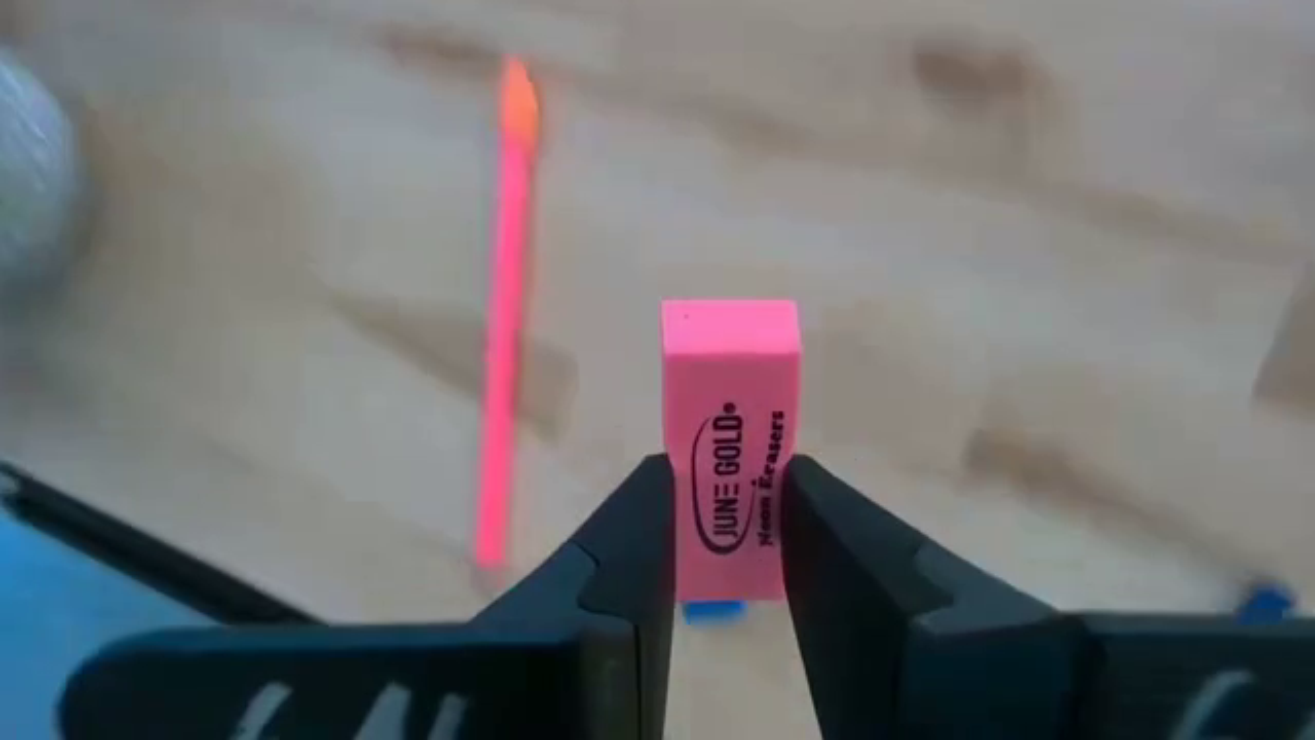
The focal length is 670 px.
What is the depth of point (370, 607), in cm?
25.1
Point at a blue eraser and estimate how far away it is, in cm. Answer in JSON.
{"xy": [1266, 605], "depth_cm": 18.1}
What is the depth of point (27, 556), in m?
0.29
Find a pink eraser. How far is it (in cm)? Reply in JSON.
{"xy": [728, 338], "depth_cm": 9.4}
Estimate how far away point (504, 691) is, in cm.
3.5
